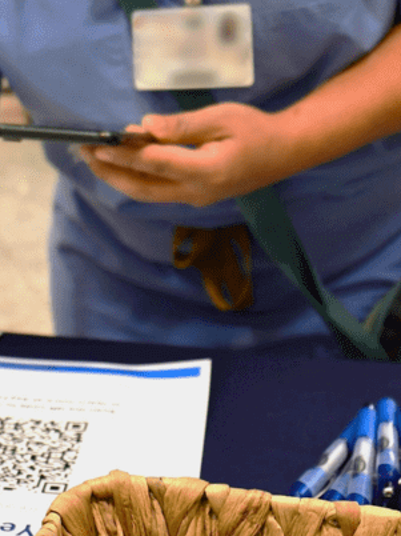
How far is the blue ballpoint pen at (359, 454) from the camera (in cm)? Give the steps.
Opposite edges: (370, 404), (359, 504)
Physical size across the line of sight ~ 5.9 cm
Size in pixels = sqrt((370 - 359)**2 + (504 - 404)**2) = 101 px
Focal length ~ 860 px
Distance from the camera = focal length * physical size / size in pixels = 860 * 5.9 / 101 = 50.2 cm
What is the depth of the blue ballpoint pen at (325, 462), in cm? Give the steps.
Opposite edges: (355, 423), (290, 494)
Physical size across the line of sight ~ 5.8 cm
Size in pixels = sqrt((355 - 290)**2 + (494 - 423)**2) = 96 px
Distance from the camera = focal length * physical size / size in pixels = 860 * 5.8 / 96 = 52.0 cm
